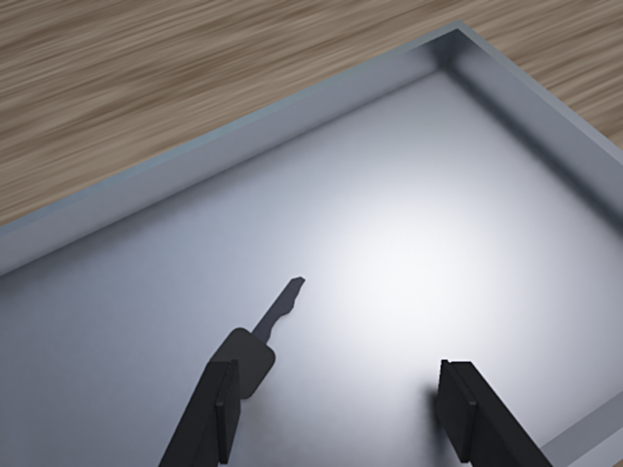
Query: How far forward along the gripper's pointing direction does the spot at (164, 274) sit relative to the gripper's fingertips in metres?
Result: about 0.044 metres
Query: How far are the tips of the gripper jaws from the key in metres?
Result: about 0.036 metres
Query: Gripper-to-tray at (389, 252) alignment offset, please. Report lengths in metres.
Result: 0.024 metres right / 0.031 metres up
Query: The tray — how far ahead of the fingertips along the approach axis in metres?
Result: about 0.042 metres
Query: I need the distance between the fingertips and the spot at (377, 143). Report lengths in metres.
Result: about 0.111 metres
